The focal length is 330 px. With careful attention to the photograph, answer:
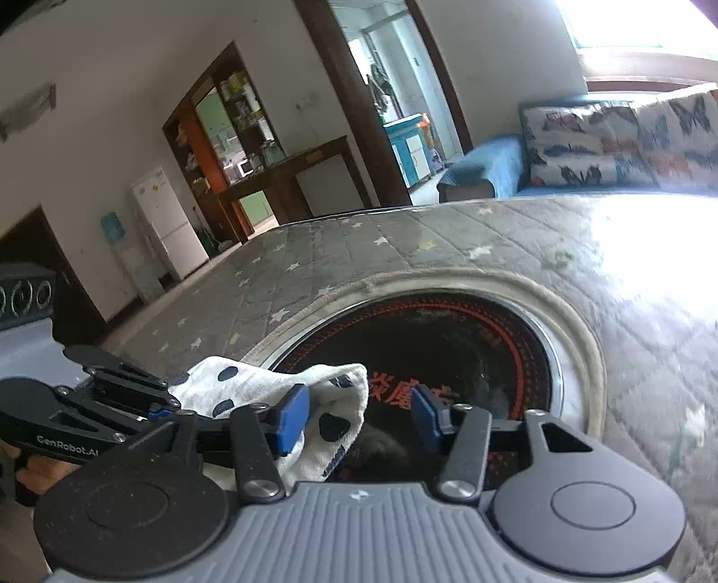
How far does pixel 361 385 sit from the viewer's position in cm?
17.2

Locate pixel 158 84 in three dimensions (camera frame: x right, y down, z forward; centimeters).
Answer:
(-268.6, -302.9, 306.8)

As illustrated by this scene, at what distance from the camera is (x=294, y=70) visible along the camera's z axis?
6.812 feet

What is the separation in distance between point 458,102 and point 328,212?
1.568 m

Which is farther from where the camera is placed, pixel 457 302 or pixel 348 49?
pixel 348 49

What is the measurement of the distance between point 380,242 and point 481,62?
1718mm

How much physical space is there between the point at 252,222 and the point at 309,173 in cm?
217.3

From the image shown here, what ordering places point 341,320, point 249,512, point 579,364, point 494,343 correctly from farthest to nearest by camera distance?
point 341,320, point 494,343, point 579,364, point 249,512

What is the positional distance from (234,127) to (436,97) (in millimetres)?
2554

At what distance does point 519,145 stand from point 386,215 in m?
1.234

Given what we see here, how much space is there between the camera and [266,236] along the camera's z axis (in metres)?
0.745

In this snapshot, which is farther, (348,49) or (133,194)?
(133,194)

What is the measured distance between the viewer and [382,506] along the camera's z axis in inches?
1.98

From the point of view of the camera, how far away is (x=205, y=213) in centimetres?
433.3

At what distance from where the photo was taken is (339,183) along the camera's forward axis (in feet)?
8.488

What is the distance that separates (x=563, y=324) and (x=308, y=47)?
103.23 inches

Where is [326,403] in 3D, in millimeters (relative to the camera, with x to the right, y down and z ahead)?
(-18, 49, 171)

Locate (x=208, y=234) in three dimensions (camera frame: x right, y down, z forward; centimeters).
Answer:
(-217.3, -111.4, 437.4)

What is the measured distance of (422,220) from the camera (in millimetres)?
458

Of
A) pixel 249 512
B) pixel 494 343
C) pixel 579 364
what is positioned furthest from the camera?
pixel 494 343

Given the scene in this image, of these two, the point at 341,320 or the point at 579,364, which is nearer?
the point at 579,364

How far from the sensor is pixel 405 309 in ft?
0.972

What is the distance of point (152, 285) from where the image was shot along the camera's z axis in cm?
383.5
